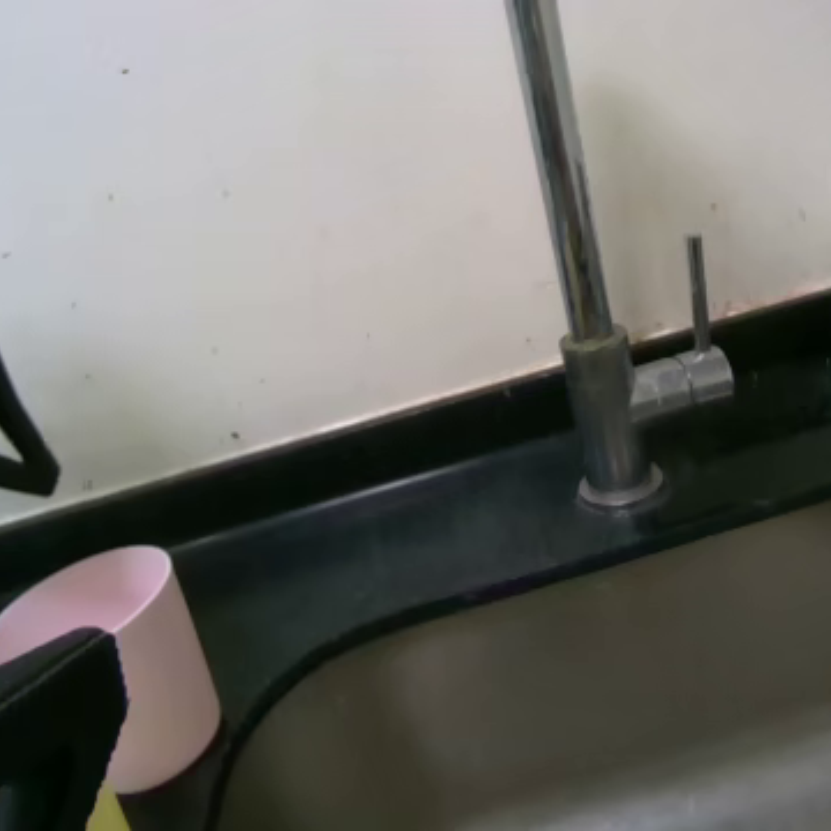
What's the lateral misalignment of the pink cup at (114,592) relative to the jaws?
Left: 172 mm
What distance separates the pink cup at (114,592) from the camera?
338 mm
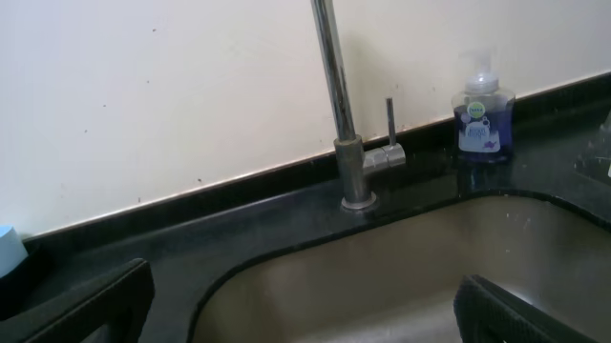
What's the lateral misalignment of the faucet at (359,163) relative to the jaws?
Right: 68 mm
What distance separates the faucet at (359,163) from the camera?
421 mm
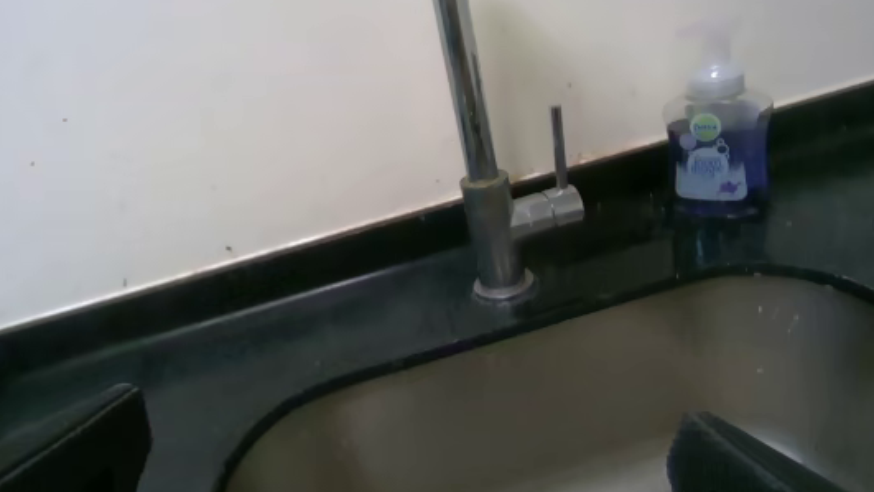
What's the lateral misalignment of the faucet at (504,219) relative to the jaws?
Right: 68 mm
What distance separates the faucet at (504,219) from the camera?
421 mm
